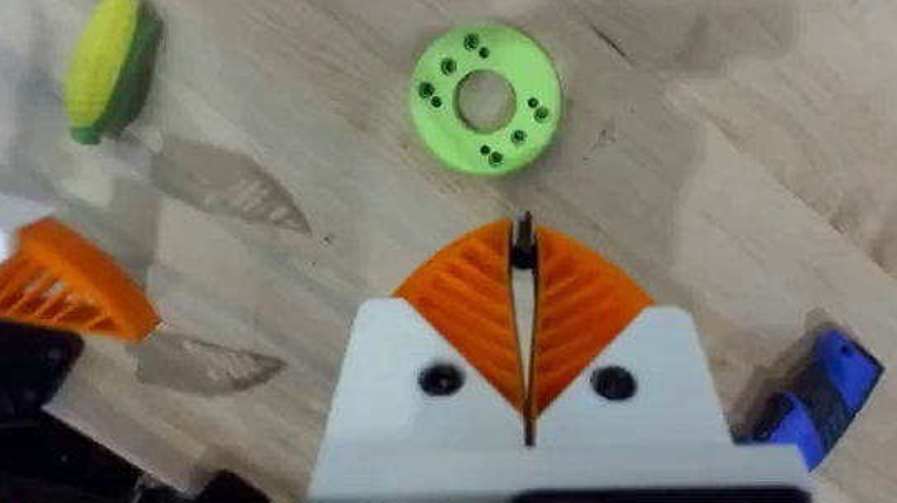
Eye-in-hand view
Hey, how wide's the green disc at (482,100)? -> Approximately 0.087 m.
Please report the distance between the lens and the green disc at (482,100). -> Approximately 0.370 m.
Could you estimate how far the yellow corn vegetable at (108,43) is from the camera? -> Approximately 0.344 m.
